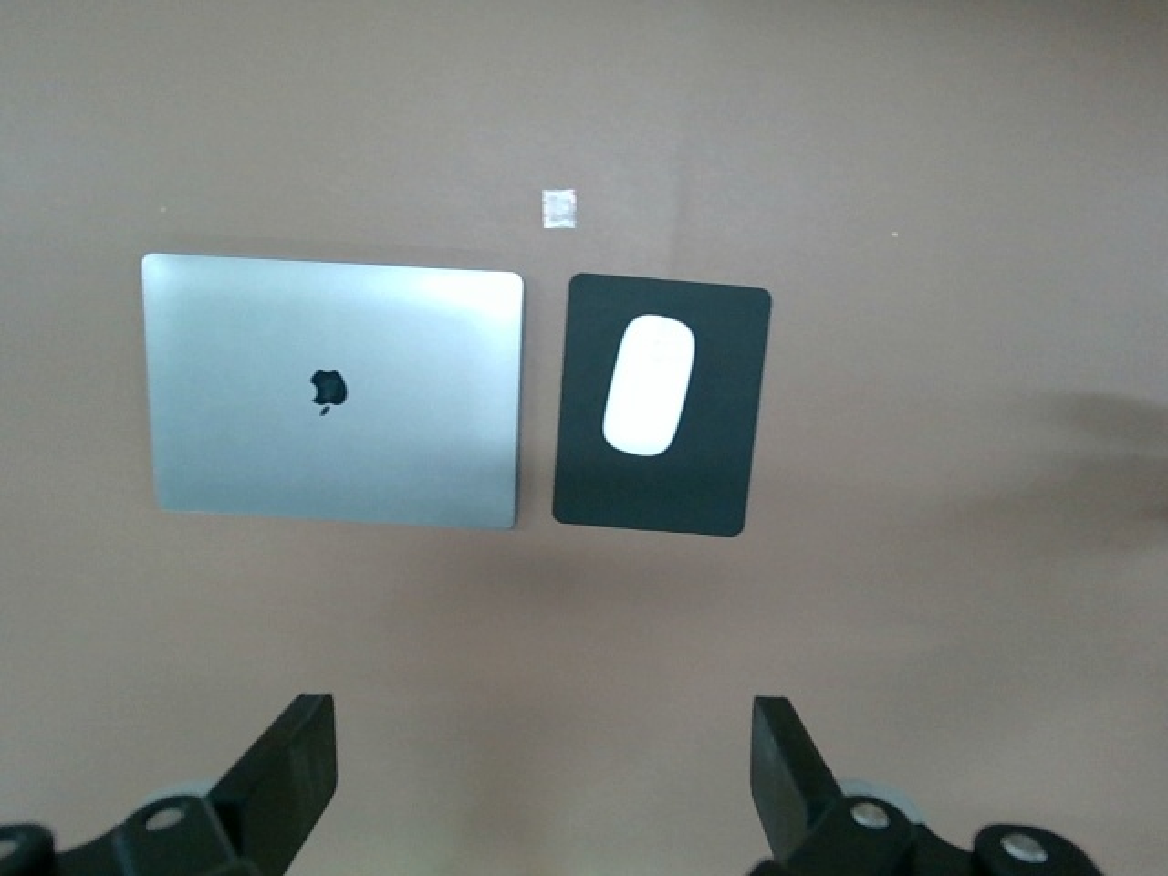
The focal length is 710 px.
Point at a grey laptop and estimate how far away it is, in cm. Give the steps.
Location: (322, 387)
Endpoints: (147, 381), (519, 401)
Size in pixels = √((519 - 147)² + (401 - 381)²) = 373 px
Physical size ≈ 30.8 cm
Distance from the camera = focal length × physical size / size in pixels = 710 × 30.8 / 373 = 58.6 cm
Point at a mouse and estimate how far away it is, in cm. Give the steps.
Location: (654, 356)
Endpoints: (632, 453), (666, 318)
Size in pixels = √((666 - 632)² + (453 - 318)²) = 139 px
Physical size ≈ 11.3 cm
Distance from the camera = focal length × physical size / size in pixels = 710 × 11.3 / 139 = 57.7 cm
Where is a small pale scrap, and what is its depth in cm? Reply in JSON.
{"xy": [557, 199], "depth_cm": 55.4}
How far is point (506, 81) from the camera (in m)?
0.538
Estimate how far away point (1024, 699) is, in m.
0.630
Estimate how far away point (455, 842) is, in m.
0.666
